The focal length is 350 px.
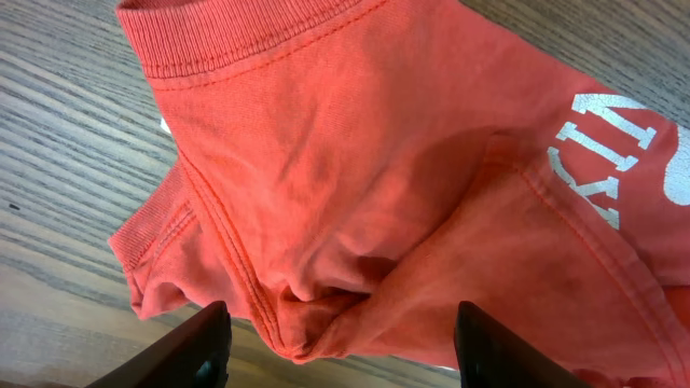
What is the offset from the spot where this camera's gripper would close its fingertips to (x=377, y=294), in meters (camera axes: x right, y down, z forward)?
(0.016, 0.014, 0.072)

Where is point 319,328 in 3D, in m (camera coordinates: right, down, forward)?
(-0.013, 0.066, 0.172)

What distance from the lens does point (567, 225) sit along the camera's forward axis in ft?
0.53

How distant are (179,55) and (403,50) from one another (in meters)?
0.08

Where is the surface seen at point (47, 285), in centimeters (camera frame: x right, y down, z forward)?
(-16.4, 5.0, 19.1)

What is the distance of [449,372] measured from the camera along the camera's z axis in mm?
240

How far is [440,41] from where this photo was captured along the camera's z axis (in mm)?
129

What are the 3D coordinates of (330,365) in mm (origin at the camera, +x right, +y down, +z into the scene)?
(-10, 114, 233)

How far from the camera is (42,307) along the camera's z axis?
20.0 centimetres

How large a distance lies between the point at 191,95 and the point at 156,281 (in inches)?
3.71

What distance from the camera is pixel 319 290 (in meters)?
0.17

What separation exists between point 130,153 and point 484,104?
0.15 metres

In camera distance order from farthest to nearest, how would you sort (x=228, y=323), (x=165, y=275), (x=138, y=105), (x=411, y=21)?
(x=165, y=275), (x=138, y=105), (x=411, y=21), (x=228, y=323)

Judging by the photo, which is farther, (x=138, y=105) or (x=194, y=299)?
(x=194, y=299)

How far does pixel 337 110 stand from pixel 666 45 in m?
0.14

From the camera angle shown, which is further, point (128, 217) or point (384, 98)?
point (128, 217)

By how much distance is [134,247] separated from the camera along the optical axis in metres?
0.17

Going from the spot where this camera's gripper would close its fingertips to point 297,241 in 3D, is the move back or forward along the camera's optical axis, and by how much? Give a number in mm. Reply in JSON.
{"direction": "forward", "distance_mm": 59}

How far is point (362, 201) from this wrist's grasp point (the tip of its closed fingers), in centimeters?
6.5

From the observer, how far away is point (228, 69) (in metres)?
0.13

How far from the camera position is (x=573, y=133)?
0.15 meters

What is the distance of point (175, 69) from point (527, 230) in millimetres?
164

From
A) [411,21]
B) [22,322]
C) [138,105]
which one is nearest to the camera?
[411,21]

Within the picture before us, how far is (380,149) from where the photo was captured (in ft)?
0.47

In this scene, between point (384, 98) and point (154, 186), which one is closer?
point (384, 98)

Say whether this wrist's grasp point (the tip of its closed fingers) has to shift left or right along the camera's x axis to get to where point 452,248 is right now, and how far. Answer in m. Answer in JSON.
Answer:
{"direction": "right", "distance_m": 0.050}

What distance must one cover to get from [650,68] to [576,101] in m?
0.04
